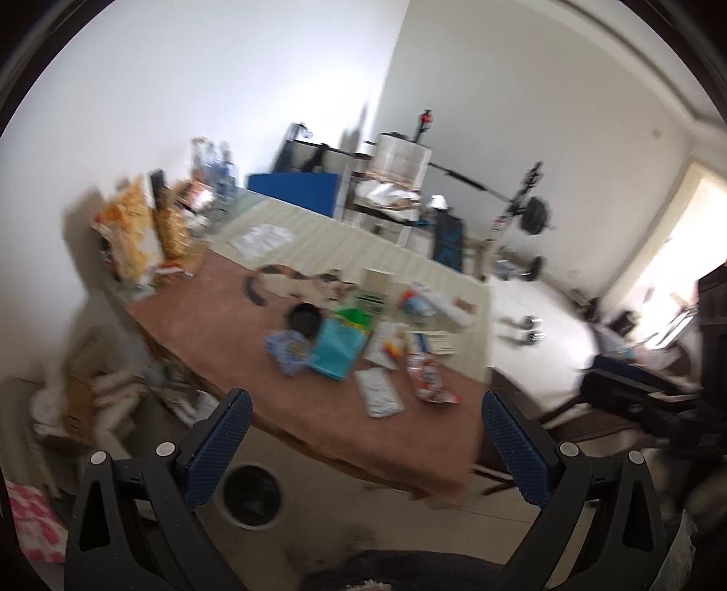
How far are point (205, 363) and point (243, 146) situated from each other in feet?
3.128

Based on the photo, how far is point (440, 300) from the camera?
811 millimetres

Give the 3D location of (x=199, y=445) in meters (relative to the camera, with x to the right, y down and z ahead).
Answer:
(-0.057, 0.048, 0.076)

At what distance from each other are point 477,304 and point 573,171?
2141 mm

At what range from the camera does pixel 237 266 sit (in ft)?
2.418

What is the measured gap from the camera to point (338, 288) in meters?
0.774

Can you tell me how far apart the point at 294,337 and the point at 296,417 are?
7.13 inches

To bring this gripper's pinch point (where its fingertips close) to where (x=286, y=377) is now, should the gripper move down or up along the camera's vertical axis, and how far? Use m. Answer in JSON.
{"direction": "down", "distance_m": 0.116}

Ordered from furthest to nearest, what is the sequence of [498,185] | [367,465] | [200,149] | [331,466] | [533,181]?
[498,185], [533,181], [200,149], [331,466], [367,465]

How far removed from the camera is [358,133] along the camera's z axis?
2.031 m

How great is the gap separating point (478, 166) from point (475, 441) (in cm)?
233.0

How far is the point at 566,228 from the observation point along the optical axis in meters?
2.165

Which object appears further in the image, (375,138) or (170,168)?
(375,138)

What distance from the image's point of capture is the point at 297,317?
2.194 feet

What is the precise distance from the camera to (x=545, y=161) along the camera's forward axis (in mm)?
1840

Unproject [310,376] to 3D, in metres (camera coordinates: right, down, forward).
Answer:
(-0.119, 0.150, 0.587)

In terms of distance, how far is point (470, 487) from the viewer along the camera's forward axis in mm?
1107

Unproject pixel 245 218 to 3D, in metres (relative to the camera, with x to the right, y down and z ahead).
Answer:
(-0.419, -0.311, 0.886)

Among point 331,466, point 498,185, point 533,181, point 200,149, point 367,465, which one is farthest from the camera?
point 498,185

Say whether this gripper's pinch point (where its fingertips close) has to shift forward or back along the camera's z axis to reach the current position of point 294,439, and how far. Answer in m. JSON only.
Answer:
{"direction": "forward", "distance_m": 0.392}

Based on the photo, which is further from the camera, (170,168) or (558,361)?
(558,361)

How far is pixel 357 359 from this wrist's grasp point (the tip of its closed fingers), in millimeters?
517

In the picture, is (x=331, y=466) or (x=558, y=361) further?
(x=558, y=361)

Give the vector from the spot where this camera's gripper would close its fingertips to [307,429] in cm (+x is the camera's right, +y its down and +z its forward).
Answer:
(-11.4, 20.8, 38.2)

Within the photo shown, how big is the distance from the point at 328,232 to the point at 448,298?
45.2cm

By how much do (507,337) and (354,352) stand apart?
166.0 centimetres

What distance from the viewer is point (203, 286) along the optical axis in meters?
0.663
